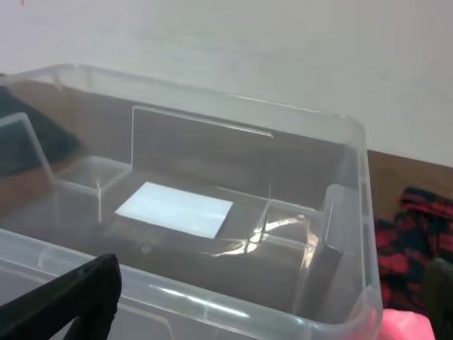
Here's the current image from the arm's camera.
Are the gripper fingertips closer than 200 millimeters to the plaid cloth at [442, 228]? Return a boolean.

False

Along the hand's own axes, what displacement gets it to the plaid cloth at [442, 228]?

191 millimeters to the right, 131 millimeters down and 213 millimeters forward

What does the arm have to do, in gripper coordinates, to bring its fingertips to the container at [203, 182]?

92 millimeters to the left, 115 millimeters down and 291 millimeters forward

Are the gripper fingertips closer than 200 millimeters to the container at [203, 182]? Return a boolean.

False

